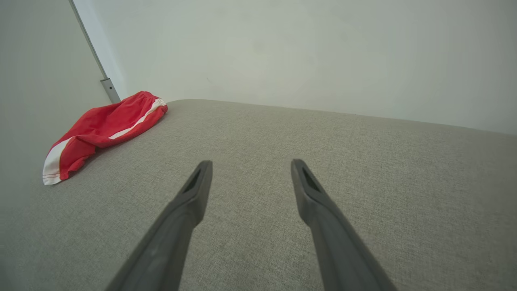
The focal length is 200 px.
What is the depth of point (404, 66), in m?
0.420
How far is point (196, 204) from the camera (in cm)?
8.4
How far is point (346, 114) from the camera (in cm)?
38.0
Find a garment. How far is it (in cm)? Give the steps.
Location: (102, 129)
Edge pixels: (43, 165), (157, 96)
Apparent size = √((157 - 43)² + (165 - 96)²) = 133 px
True size ≈ 24.3 cm
Distance from the camera = focal length × true size / apparent size = 200 × 24.3 / 133 = 36.5 cm
